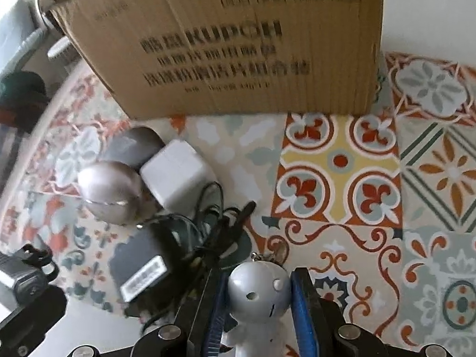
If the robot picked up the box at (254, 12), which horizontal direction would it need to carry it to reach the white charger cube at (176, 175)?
Left

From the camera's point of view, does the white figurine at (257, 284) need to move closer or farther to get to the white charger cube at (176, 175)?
Farther

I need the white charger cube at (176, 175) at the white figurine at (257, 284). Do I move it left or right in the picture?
Right

